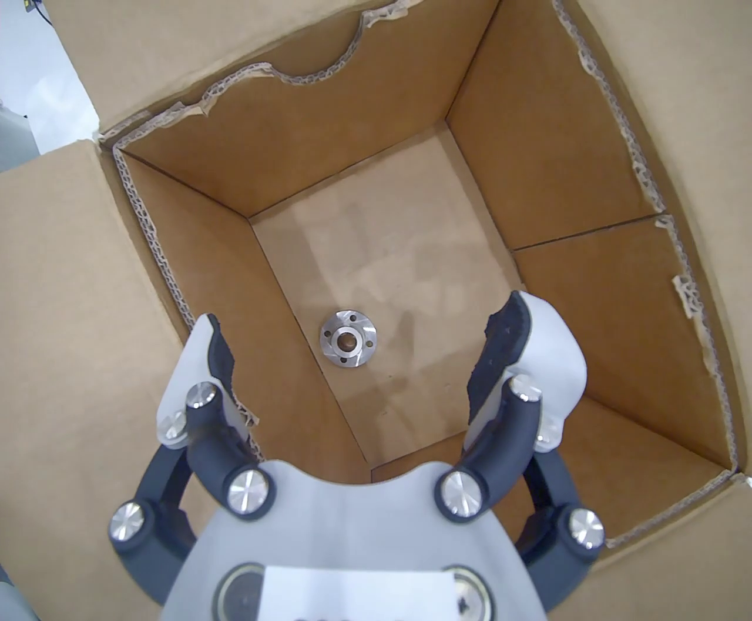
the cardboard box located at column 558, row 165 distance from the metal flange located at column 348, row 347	21.8 cm
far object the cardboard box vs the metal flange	The metal flange
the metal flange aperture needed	5.6 cm
